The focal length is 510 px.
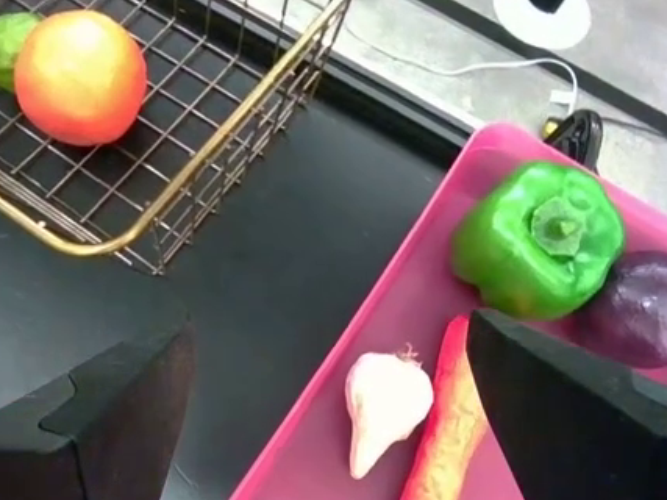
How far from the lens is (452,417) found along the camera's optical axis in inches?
10.20

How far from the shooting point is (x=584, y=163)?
0.325 meters

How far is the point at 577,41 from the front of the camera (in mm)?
1625

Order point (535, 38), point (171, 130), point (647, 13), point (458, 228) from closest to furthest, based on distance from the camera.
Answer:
point (458, 228) < point (171, 130) < point (535, 38) < point (647, 13)

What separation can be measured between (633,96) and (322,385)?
168.8 centimetres

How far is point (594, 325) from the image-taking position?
0.279m

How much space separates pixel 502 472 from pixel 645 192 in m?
1.445

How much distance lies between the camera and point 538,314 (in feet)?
0.869

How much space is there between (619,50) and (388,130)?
5.423 feet

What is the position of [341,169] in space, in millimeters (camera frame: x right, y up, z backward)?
(4, 54, -340)

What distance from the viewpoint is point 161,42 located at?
13.90 inches

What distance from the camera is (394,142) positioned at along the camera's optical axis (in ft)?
1.158

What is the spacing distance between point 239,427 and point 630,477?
235mm

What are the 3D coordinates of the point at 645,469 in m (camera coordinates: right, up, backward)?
(0.038, -0.027, -0.064)

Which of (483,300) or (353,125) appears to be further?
(353,125)

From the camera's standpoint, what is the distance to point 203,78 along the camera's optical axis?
0.347 meters

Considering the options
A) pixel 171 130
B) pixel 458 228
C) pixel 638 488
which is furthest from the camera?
pixel 171 130

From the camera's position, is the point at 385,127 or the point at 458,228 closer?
the point at 458,228

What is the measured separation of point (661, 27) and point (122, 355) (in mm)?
2116

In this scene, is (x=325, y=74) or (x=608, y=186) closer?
(x=608, y=186)

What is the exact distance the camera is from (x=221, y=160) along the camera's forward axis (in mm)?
330

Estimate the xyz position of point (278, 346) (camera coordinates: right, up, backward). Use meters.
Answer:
(-0.032, -0.055, -0.292)

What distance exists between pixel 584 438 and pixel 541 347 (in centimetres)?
1.7
